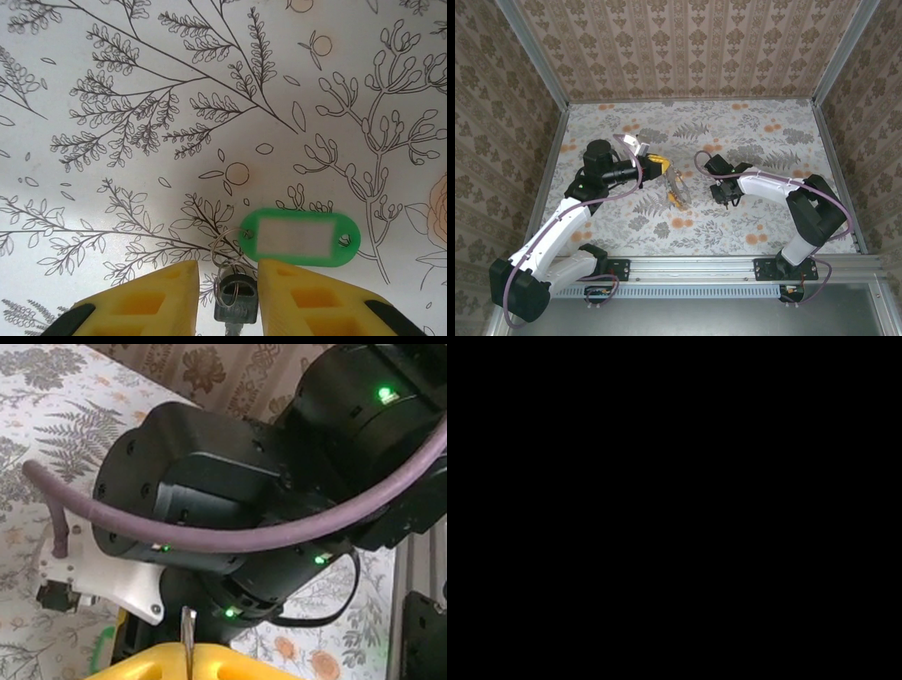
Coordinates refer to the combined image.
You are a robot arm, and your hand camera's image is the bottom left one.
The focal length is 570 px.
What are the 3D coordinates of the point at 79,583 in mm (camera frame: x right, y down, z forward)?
(-78, 38, 302)

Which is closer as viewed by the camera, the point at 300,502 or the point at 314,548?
the point at 300,502

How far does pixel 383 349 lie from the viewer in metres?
0.257

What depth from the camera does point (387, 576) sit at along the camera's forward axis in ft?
2.108

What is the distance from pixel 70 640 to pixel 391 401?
298 mm

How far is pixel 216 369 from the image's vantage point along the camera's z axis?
2.607 feet

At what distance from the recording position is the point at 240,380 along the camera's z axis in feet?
2.603

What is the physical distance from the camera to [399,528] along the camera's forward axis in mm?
254

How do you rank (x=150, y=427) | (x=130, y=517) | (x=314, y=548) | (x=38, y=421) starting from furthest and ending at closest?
(x=38, y=421) > (x=314, y=548) > (x=150, y=427) > (x=130, y=517)

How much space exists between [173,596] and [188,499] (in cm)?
10.4

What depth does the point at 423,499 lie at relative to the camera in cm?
24.0

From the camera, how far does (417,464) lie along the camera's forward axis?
0.217m

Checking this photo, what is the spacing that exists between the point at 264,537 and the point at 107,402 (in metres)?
0.522

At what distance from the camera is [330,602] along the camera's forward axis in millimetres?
576

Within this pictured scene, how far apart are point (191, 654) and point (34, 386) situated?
0.620 metres

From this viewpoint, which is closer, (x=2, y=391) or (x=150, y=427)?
(x=150, y=427)

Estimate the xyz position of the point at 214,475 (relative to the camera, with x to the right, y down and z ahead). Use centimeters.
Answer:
(-0.4, -1.5, 22.5)

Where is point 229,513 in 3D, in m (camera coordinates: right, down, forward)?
(0.002, 0.000, 0.241)

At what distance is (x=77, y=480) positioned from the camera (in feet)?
1.821

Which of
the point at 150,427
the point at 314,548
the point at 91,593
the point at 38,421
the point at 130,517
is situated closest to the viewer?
the point at 130,517

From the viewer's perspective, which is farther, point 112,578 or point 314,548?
point 112,578

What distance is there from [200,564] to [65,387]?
488mm

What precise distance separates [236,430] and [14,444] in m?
0.381
